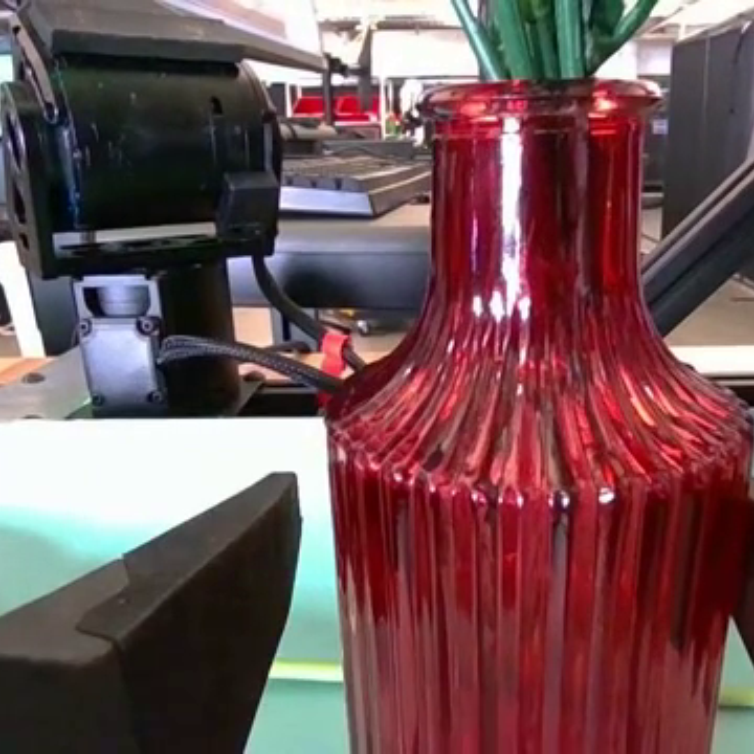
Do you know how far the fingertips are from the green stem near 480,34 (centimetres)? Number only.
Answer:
6.7
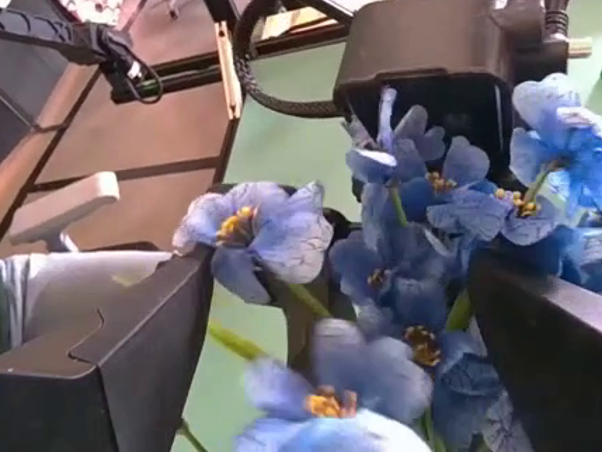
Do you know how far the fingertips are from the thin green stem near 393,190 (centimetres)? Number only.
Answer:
2.4
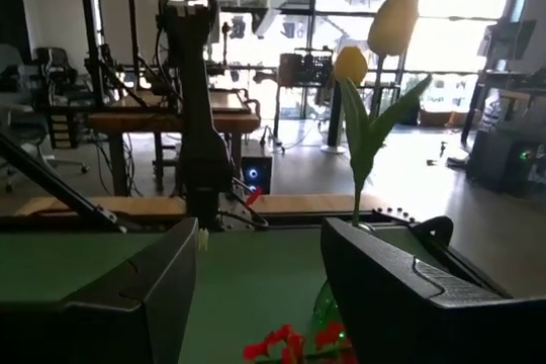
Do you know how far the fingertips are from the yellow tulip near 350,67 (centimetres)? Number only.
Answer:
33.0
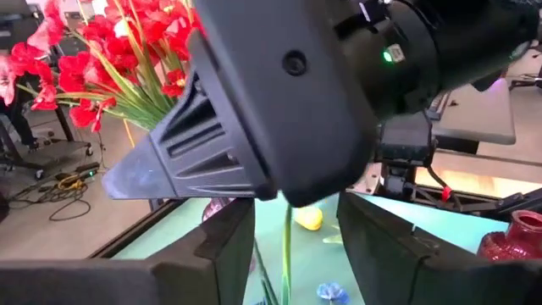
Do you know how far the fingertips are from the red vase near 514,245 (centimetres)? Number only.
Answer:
27.7
